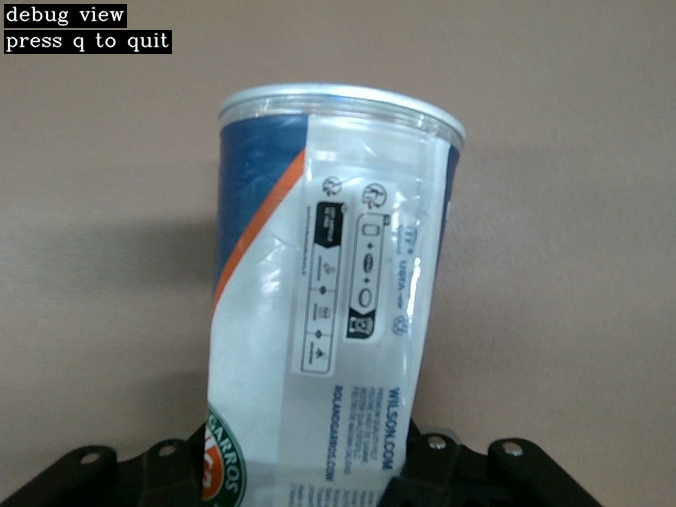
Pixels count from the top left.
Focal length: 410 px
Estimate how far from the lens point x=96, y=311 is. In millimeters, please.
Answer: From where the picture was taken, point x=96, y=311 is about 181 mm away.
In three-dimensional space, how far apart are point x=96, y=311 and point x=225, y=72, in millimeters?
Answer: In the real scene, point x=96, y=311 and point x=225, y=72 are separated by 120 mm, point to point.
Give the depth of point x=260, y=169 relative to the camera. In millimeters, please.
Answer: From the viewpoint of this photo, point x=260, y=169 is 96 mm away.
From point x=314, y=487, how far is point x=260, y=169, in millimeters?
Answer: The actual distance between point x=314, y=487 and point x=260, y=169 is close to 77 mm.
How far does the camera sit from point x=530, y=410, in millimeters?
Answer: Judging by eye, point x=530, y=410 is 182 mm from the camera.
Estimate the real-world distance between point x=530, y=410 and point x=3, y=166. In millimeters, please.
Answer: In the real scene, point x=530, y=410 and point x=3, y=166 are separated by 258 mm, point to point.
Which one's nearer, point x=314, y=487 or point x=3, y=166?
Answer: Comparing point x=314, y=487 with point x=3, y=166, the nearer to the camera is point x=314, y=487.
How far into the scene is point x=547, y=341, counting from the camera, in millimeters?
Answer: In this image, the depth of point x=547, y=341 is roughly 181 mm.
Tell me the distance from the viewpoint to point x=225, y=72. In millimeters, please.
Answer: The camera is separated from point x=225, y=72 by 178 mm.
